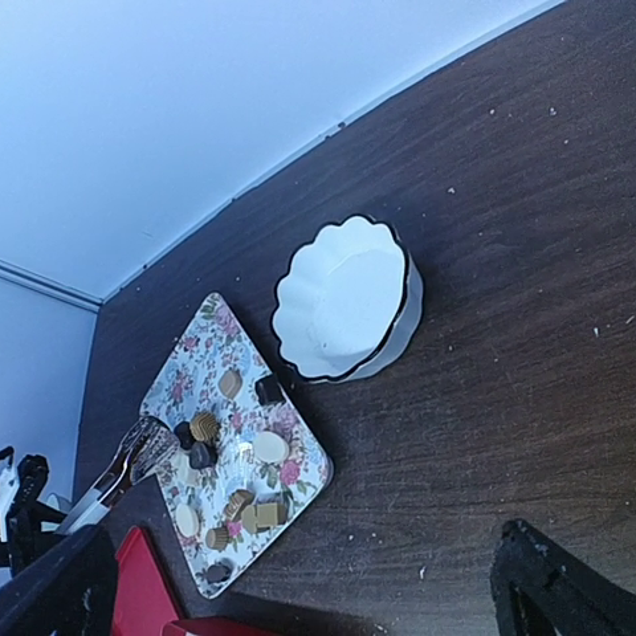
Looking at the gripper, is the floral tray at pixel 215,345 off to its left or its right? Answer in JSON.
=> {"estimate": "left"}
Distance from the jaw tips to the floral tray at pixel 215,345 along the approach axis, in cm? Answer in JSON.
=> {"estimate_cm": 40.2}
